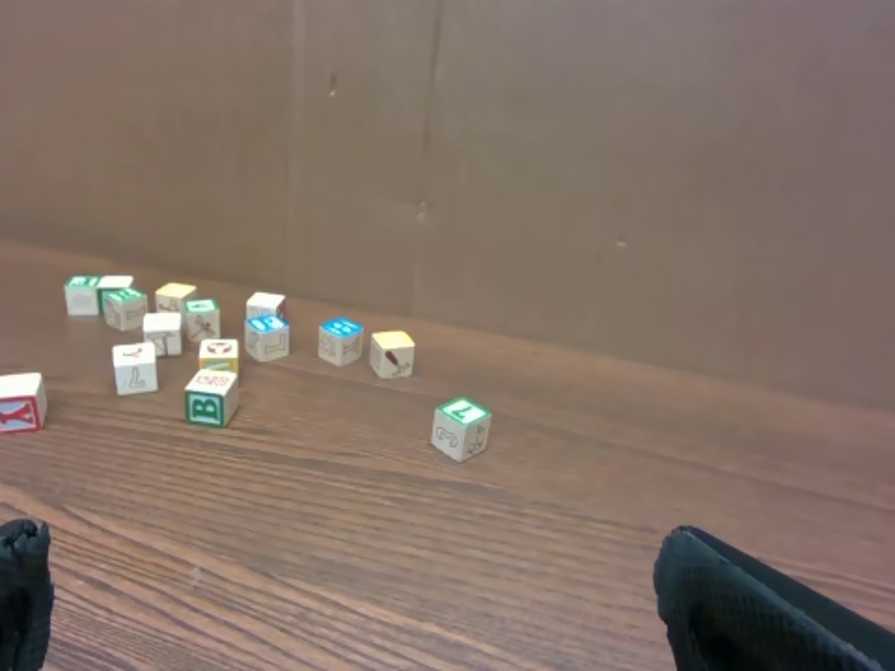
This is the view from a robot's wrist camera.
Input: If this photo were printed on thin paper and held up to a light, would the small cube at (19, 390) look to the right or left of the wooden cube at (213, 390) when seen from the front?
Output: Left
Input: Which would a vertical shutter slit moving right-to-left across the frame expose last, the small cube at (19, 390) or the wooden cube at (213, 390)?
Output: The small cube
